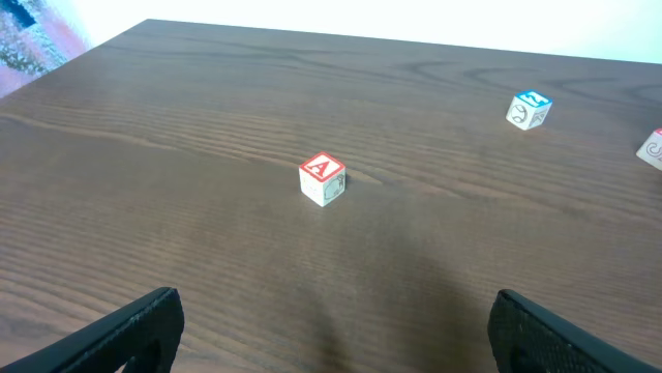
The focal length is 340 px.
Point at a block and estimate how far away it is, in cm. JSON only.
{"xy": [323, 171], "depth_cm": 28.7}
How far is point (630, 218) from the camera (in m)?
0.287
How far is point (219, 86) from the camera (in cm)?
45.4
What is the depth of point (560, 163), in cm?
33.8
